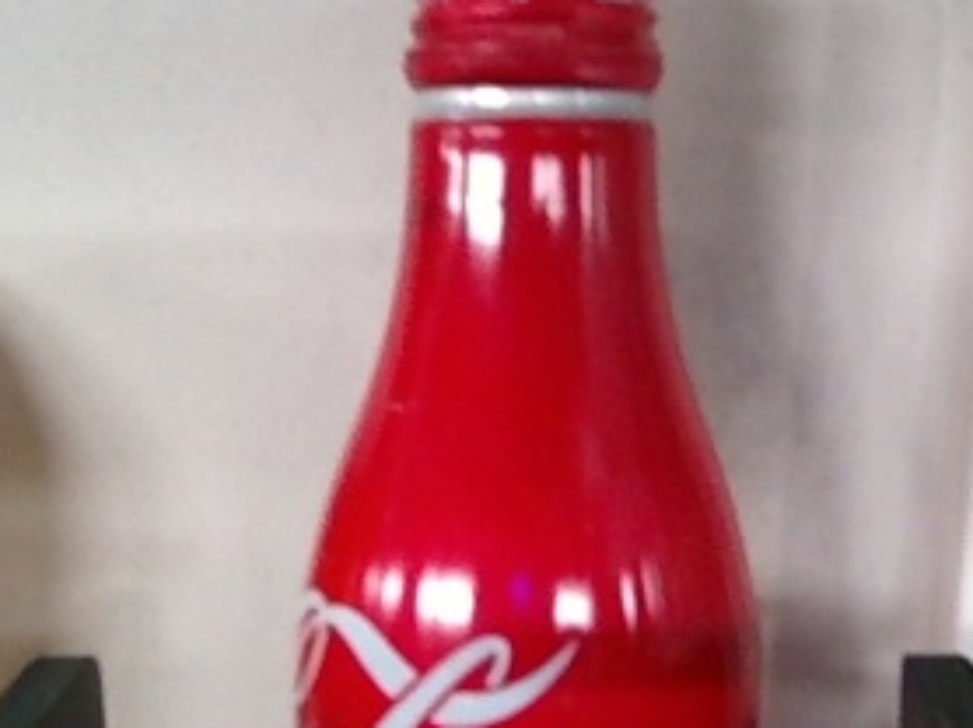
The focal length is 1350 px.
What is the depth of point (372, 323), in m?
0.190
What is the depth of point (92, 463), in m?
0.194
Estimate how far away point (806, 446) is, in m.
0.182
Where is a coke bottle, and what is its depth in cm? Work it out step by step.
Pixel: (530, 586)
Endpoints: (334, 488), (726, 488)
Size in pixels = 726 - 334 = 392 px
Actual size ≈ 4.3 cm
Distance = focal length * actual size / size in pixels = 1350 * 4.3 / 392 = 14.8 cm
